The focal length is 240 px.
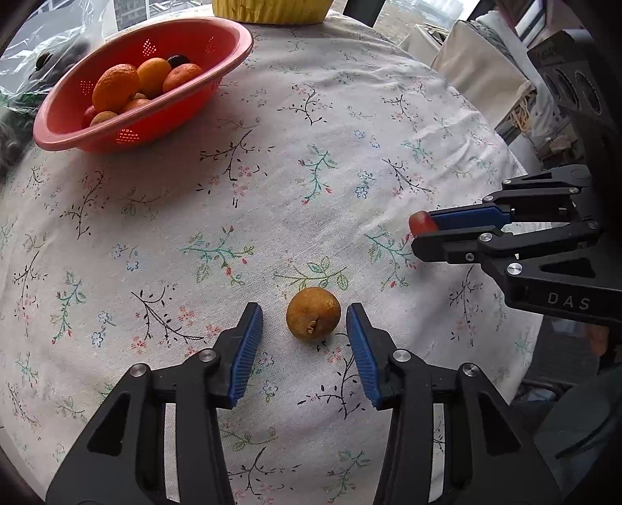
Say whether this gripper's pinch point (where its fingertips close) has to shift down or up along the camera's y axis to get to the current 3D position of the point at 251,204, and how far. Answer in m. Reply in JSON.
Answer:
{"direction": "up", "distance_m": 0.062}

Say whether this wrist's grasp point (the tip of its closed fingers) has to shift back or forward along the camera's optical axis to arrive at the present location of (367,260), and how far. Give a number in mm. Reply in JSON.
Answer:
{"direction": "forward", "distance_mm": 19}

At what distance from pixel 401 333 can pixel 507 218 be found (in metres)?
0.098

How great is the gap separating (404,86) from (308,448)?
37.9 cm

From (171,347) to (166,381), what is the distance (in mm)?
51

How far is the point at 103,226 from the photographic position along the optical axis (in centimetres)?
11.9

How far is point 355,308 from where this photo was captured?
11.4 centimetres

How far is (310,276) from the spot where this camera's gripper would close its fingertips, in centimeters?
2.1

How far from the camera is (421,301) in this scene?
14.7cm

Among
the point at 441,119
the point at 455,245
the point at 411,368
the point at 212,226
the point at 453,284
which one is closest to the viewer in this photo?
the point at 411,368

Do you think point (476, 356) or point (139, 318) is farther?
point (476, 356)

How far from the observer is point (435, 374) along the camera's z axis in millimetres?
67

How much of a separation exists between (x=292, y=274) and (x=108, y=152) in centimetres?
17.7

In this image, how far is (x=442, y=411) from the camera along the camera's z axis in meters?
0.127

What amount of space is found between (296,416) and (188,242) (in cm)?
11.7

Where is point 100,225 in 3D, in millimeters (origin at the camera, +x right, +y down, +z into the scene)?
(-138, -16, 118)

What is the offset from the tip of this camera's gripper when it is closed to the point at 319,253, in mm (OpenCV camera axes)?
(10, -32, 15)

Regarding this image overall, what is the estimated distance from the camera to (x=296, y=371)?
4.72 inches

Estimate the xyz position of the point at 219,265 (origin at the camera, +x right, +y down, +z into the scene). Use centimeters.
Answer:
(-4.8, 1.0, 13.0)

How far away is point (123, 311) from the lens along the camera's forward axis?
0.354 feet

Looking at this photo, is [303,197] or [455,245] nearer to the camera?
[455,245]

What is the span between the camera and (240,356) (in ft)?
0.260

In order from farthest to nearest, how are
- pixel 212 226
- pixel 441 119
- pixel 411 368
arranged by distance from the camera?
pixel 441 119, pixel 212 226, pixel 411 368

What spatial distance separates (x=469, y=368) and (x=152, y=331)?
0.150m

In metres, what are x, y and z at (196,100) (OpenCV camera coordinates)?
(-0.073, -0.102, 0.129)

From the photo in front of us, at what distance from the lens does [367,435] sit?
114mm

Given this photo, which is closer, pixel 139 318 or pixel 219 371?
pixel 219 371
